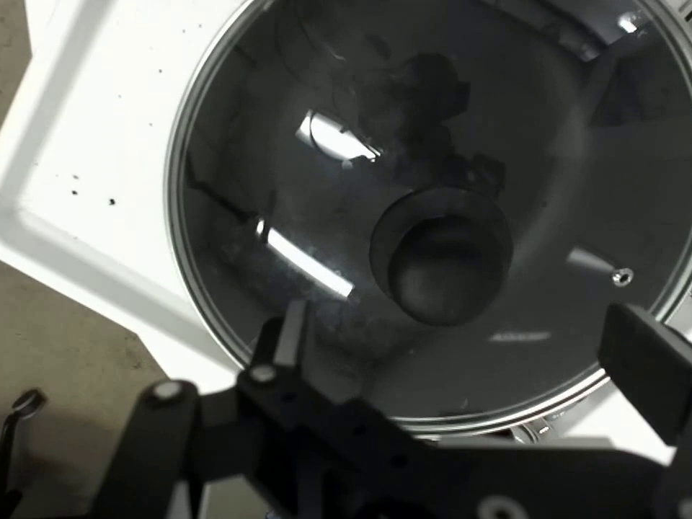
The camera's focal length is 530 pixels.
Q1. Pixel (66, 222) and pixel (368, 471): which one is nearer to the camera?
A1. pixel (368, 471)

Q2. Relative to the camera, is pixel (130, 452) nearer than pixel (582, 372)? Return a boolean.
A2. true

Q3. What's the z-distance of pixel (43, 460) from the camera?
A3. ~1576 mm

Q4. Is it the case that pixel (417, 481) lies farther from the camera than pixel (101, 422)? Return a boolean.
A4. false

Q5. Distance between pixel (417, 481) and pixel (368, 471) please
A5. ~8 mm

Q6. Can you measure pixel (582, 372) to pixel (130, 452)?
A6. ~242 mm

